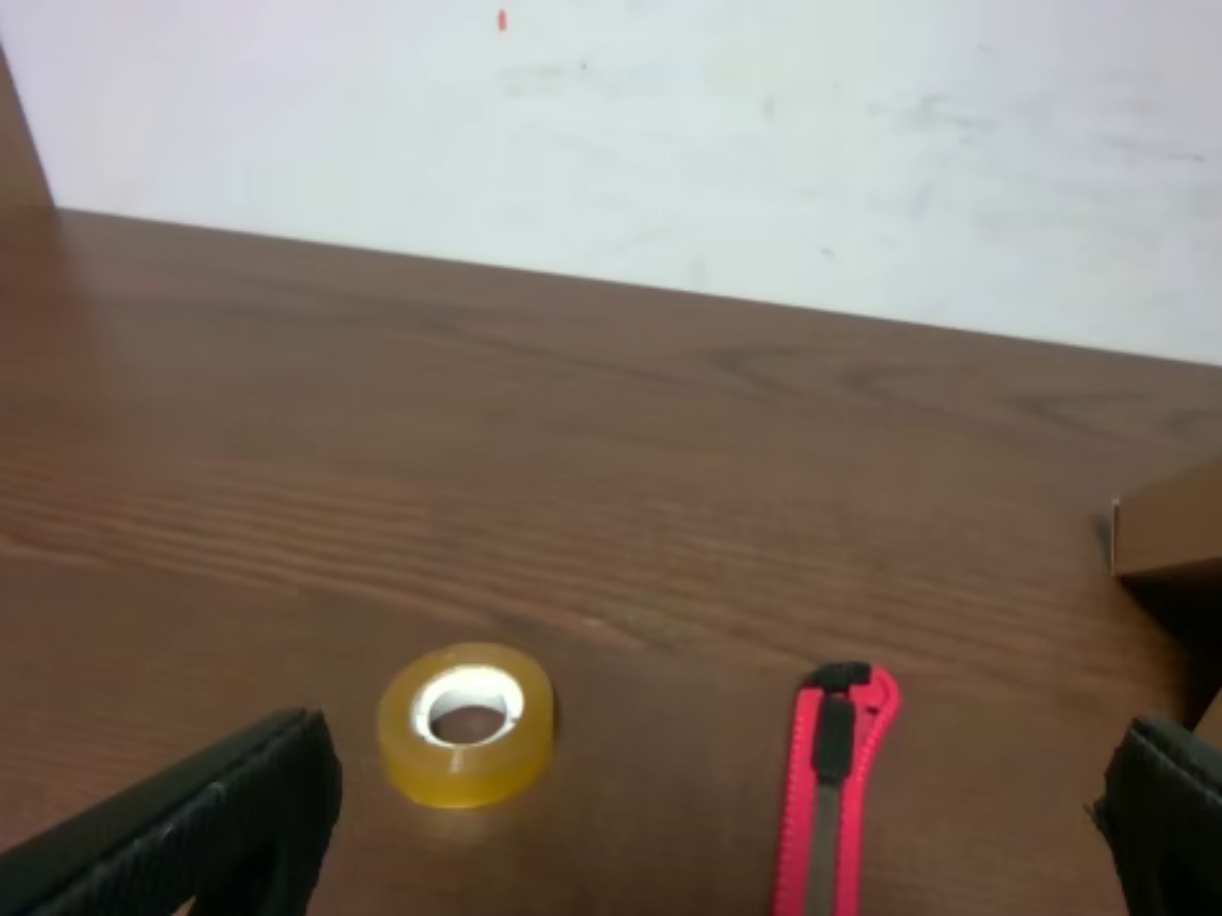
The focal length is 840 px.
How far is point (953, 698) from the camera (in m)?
0.322
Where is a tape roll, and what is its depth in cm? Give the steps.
Position in the image: (472, 672)
Opposite edges: (379, 725), (551, 725)
Apparent size = 551 − 379 = 172 px
True size ≈ 5.5 cm
Distance = focal length × true size ÷ apparent size = 840 × 5.5 ÷ 172 = 26.9 cm
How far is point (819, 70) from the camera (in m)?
0.520
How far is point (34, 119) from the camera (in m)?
0.611
